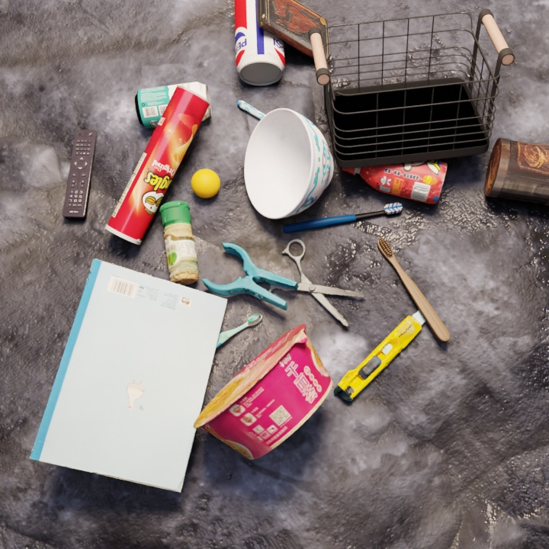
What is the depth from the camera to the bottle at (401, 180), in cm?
95.8
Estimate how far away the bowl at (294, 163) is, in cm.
94.3
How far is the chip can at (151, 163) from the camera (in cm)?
94.4
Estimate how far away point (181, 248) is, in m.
0.925
